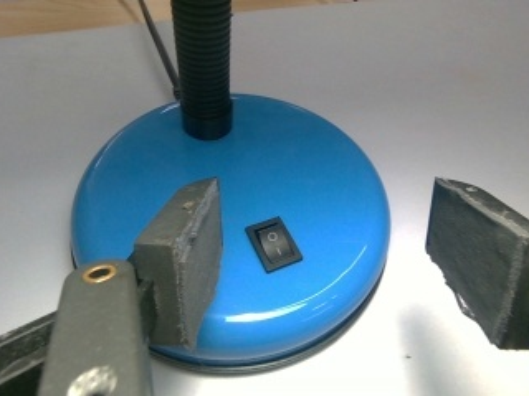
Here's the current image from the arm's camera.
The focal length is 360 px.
the black rocker switch measured width (mm) = 15
the black rocker switch at pixel (x=275, y=248) to the black ribbed gooseneck at pixel (x=197, y=63) straight line (mm) = 80
the black ribbed gooseneck depth from viewpoint (mm) = 143
